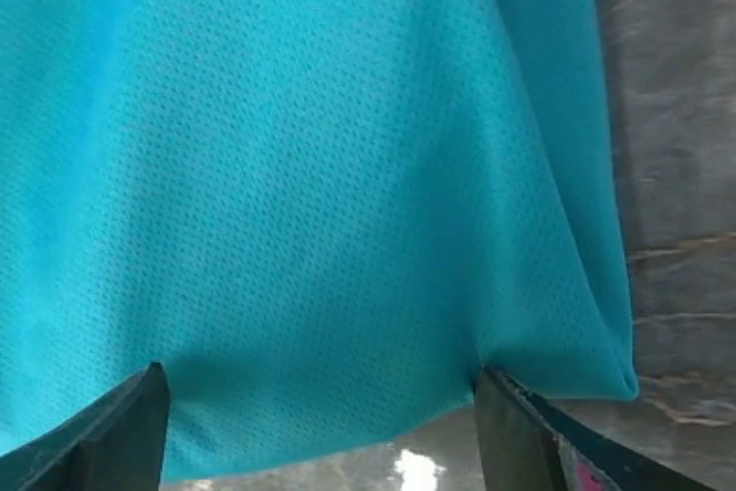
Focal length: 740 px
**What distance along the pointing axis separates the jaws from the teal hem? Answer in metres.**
about 0.030 m

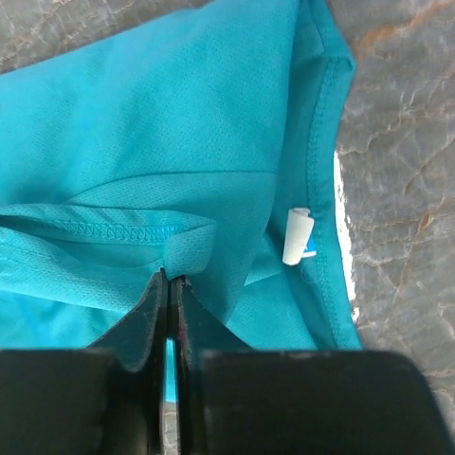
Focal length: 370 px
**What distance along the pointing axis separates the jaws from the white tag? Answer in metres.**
about 0.038 m

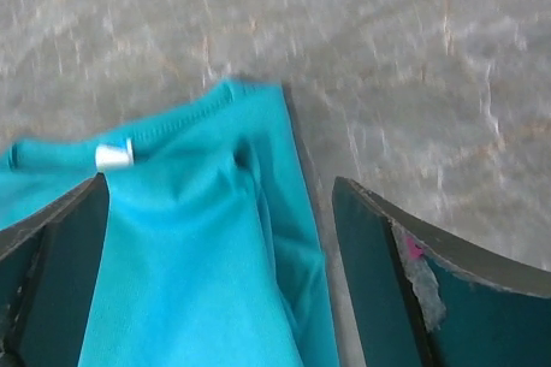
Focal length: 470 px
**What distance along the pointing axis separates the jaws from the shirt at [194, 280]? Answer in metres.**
about 0.011 m

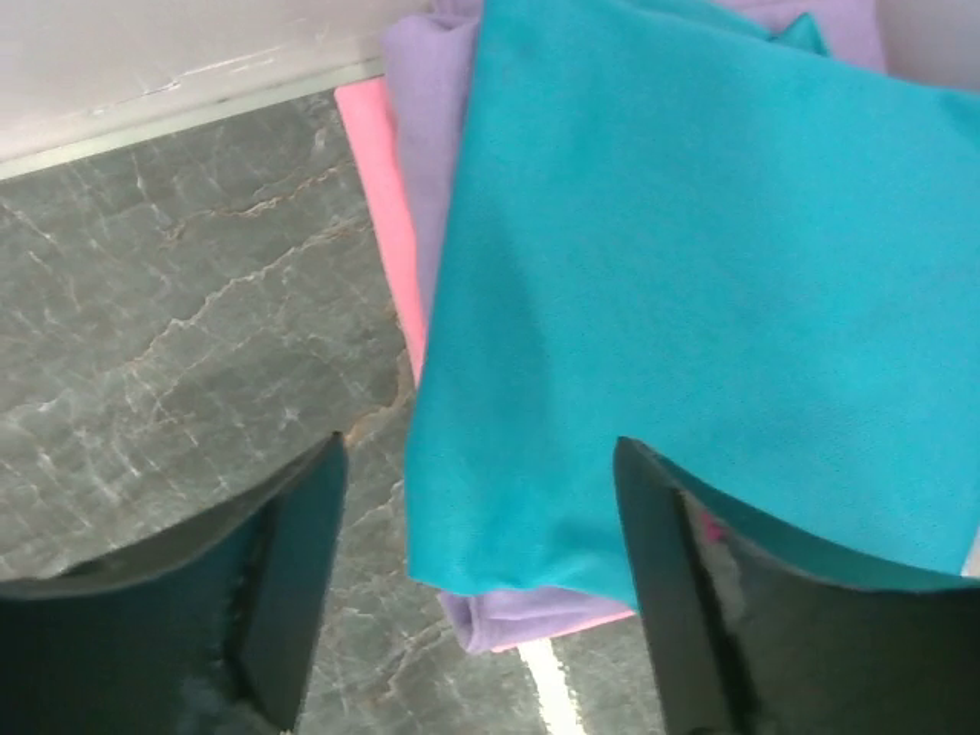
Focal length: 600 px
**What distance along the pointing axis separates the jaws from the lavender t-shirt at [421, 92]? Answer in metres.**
about 0.135 m

